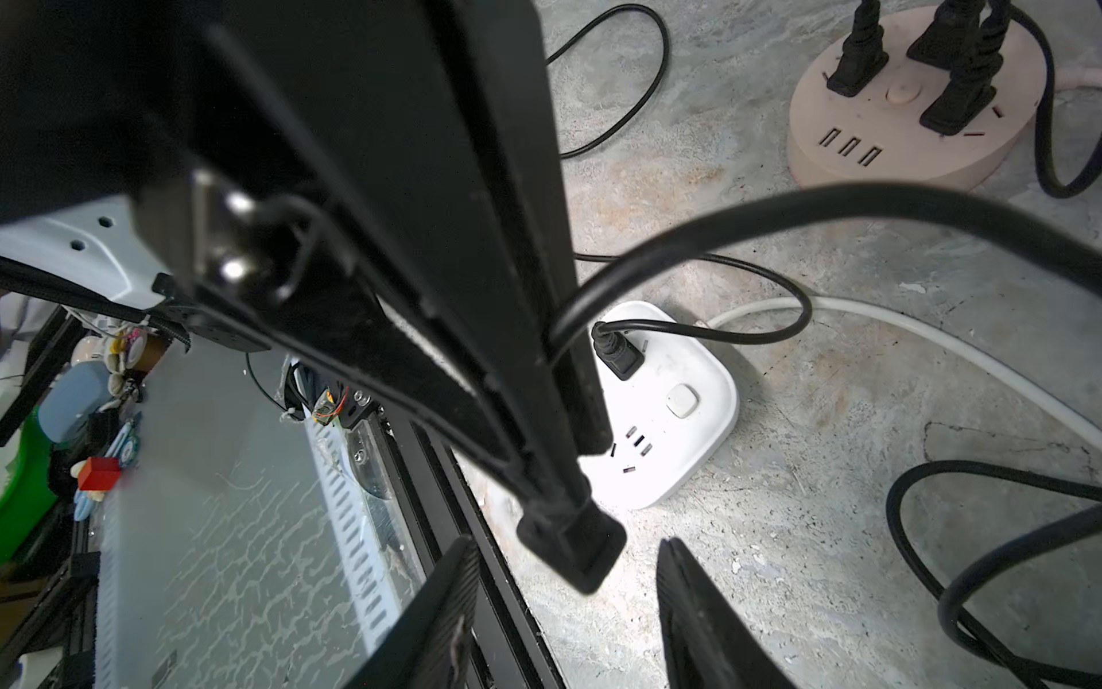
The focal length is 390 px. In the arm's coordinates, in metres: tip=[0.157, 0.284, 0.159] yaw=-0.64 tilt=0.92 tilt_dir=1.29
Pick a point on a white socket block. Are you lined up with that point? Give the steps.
White socket block: at (686, 429)
Going straight down, the gripper lands at: (562, 561)
Gap right in the picture ≈ 0.017 m
Gap up in the picture ≈ 0.049 m
Picture right, in the arm's axes = (cos(yaw), sin(yaw)) = (cos(-0.64), sin(-0.64)) = (0.802, -0.597)
Picture up, in the arm's axes = (-sin(yaw), cos(yaw)) = (0.597, 0.802)
Move = gap right × picture right + gap up × picture up = 0.017 × (0.802, -0.597) + 0.049 × (0.597, 0.802) = (0.043, 0.029) m
Target = tip + move = (0.157, 0.284) + (0.043, 0.029) = (0.200, 0.313) m
Distance to move = √(0.043² + 0.029²) = 0.052 m
Lined up (within 0.02 m)? 0.052 ≥ 0.02, so no
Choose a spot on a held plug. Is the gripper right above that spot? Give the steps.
Held plug: at (587, 557)
Going straight down, the gripper lands at: (562, 561)
Gap right in the picture ≈ 0.008 m
Gap up in the picture ≈ 0.002 m
Picture right, in the arm's axes = (cos(yaw), sin(yaw)) = (cos(-0.64), sin(-0.64)) = (0.802, -0.597)
Picture up, in the arm's axes = (-sin(yaw), cos(yaw)) = (0.597, 0.802)
Move = gap right × picture right + gap up × picture up = 0.008 × (0.802, -0.597) + 0.002 × (0.597, 0.802) = (0.008, -0.003) m
Target = tip + move = (0.157, 0.284) + (0.008, -0.003) = (0.165, 0.281) m
Distance to move = √(0.008² + (-0.003)²) = 0.009 m
Lined up (within 0.02 m)? 0.009 < 0.02, so yes
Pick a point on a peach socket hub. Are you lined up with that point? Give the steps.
Peach socket hub: at (905, 136)
Going straight down, the gripper lands at: (562, 561)
Gap right in the picture ≈ 0.143 m
Gap up in the picture ≈ 0.183 m
Picture right, in the arm's axes = (cos(yaw), sin(yaw)) = (cos(-0.64), sin(-0.64)) = (0.802, -0.597)
Picture up, in the arm's axes = (-sin(yaw), cos(yaw)) = (0.597, 0.802)
Move = gap right × picture right + gap up × picture up = 0.143 × (0.802, -0.597) + 0.183 × (0.597, 0.802) = (0.224, 0.061) m
Target = tip + move = (0.157, 0.284) + (0.224, 0.061) = (0.381, 0.345) m
Distance to move = √(0.224² + 0.061²) = 0.232 m
Lined up (within 0.02 m)? 0.232 ≥ 0.02, so no
